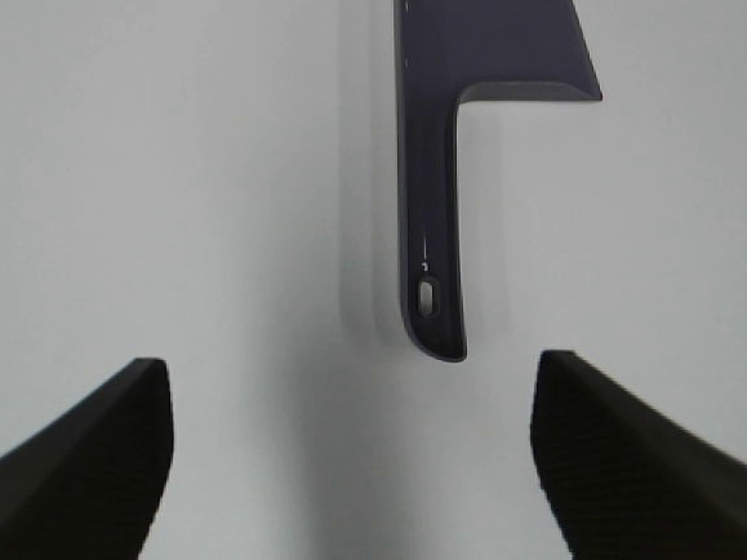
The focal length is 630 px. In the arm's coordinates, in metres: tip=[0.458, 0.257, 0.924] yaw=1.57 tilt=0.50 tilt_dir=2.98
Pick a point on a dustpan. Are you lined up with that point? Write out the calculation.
Dustpan: at (436, 209)
Where the gripper would land: (305, 348)
Error right in the picture: about 0.061 m
Error up in the picture: about 0.068 m
Picture right, in the arm's axes = (cos(yaw), sin(yaw)) = (cos(1.57), sin(1.57)) = (0.001, 1.000)
Picture up, in the arm's axes = (-sin(yaw), cos(yaw)) = (-1.000, 0.001)
Move = error right * picture right + error up * picture up = 0.061 * (0.001, 1.000) + 0.068 * (-1.000, 0.001) = (-0.068, 0.061) m
Target = tip + move = (0.458, 0.257) + (-0.068, 0.061) = (0.390, 0.318) m
Distance to move = sqrt((-0.068)^2 + 0.061^2) = 0.091 m
Lined up (within 0.02 m)? 0.091 >= 0.02, so no
